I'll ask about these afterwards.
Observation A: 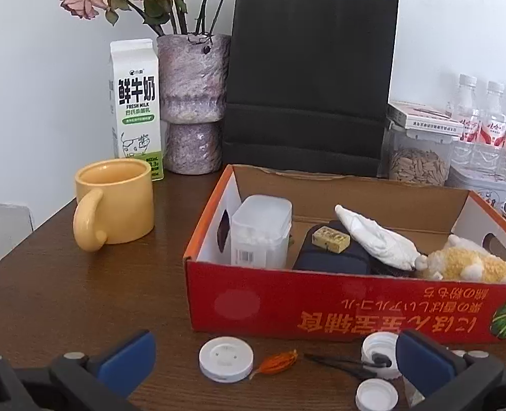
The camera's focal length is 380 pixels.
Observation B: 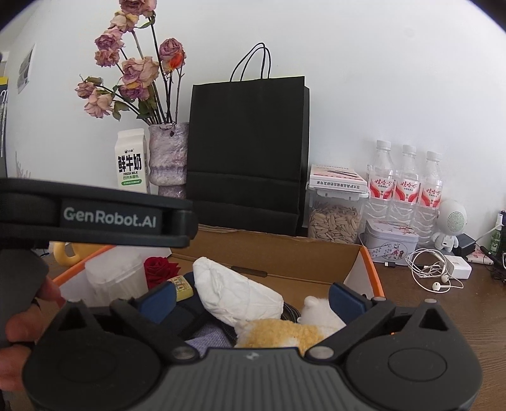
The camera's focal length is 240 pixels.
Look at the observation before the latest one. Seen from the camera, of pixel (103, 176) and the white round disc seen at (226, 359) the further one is pixel (103, 176).
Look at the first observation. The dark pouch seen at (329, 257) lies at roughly 0.341 m from the camera.
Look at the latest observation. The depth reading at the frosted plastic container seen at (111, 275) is 0.204 m.
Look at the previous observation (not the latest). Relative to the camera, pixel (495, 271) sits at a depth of 0.289 m.
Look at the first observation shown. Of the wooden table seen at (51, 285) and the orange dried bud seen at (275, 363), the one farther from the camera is the wooden table.
